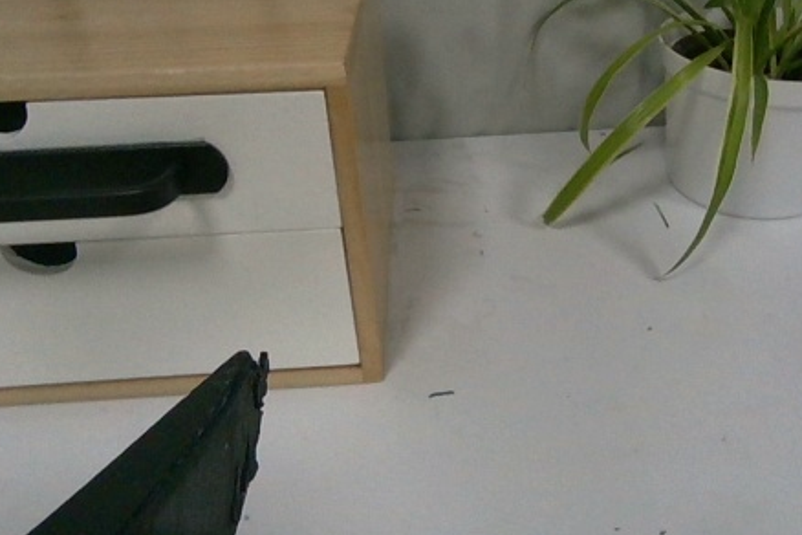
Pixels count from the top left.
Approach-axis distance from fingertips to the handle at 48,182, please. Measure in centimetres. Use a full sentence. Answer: Moving straight along its axis, the tool tip reaches the level of the handle at 48,182 after 22.5 centimetres.
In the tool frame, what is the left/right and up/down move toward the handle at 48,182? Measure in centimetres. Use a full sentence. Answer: To center the handle at 48,182 on the tool axis, the gripper moves 21.0 centimetres to the left and 10.0 centimetres down.
